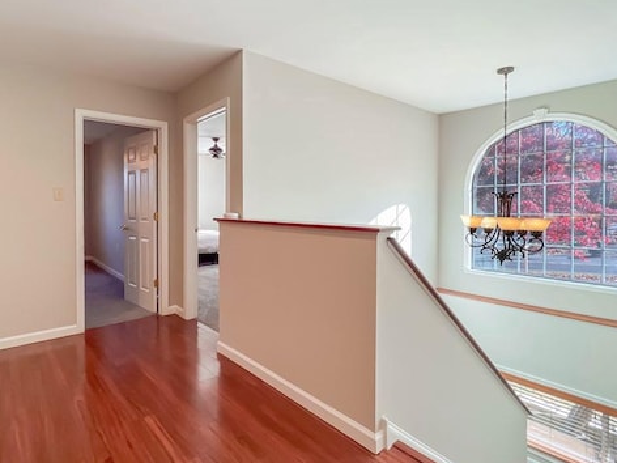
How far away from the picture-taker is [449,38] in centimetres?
285

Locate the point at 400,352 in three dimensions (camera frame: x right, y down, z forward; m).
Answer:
(0.48, 0.64, 1.96)

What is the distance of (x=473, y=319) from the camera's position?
5.10m

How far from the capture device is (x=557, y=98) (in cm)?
438

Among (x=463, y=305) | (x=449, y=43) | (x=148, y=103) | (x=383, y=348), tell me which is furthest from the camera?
(x=463, y=305)

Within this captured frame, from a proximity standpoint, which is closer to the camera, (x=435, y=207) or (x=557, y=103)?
(x=557, y=103)

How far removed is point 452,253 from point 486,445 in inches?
117

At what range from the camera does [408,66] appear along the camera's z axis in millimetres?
3389

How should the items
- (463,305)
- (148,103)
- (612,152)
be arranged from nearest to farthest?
1. (148,103)
2. (612,152)
3. (463,305)

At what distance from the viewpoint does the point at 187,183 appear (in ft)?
11.7

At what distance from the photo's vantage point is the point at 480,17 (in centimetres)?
255

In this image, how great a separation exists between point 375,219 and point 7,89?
153 inches

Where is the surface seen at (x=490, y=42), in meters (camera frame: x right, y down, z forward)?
(1.44, -1.52, 2.95)

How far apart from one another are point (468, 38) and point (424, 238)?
114 inches

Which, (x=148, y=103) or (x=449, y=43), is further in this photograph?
(x=148, y=103)

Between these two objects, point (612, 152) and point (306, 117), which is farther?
point (612, 152)

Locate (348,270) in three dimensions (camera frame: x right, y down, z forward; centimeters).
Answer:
(20, 20, 191)

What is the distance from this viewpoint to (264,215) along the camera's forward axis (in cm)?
303

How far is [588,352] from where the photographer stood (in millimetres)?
4223

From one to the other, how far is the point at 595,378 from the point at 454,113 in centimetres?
357

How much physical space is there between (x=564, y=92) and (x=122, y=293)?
599 centimetres

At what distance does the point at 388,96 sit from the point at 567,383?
12.7 ft

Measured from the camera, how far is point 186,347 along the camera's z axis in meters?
2.95
